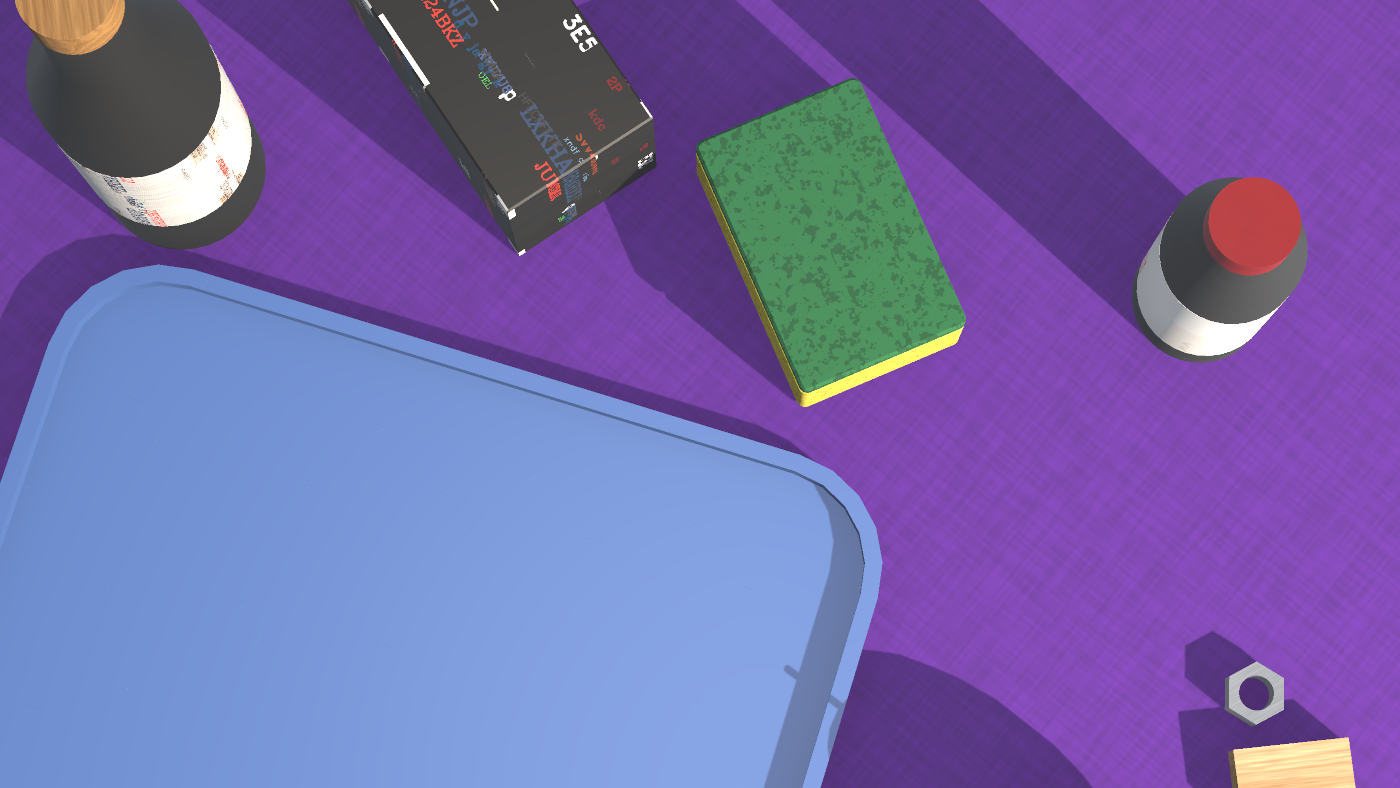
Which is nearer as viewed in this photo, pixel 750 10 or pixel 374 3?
pixel 374 3

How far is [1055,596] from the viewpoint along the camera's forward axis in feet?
3.944

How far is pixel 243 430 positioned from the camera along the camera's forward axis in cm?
120.9

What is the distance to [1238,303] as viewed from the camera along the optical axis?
112.2 centimetres

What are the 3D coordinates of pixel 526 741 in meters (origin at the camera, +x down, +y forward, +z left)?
(0.123, 1.191, 0.061)

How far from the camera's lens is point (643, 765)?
1190mm

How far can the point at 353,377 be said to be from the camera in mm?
1212

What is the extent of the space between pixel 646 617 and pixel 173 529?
172 millimetres

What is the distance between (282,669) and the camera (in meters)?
1.195

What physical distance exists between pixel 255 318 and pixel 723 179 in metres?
0.177

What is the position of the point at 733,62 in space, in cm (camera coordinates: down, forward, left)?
(-12.1, 123.4, -1.2)

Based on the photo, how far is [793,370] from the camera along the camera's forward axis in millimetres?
1178

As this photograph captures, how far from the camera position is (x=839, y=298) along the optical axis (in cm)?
118.1

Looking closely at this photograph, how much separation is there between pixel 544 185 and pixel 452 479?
121mm

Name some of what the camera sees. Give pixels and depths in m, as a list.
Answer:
- sponge (829, 242): 1.184 m

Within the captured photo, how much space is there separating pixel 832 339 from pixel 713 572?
0.095 meters
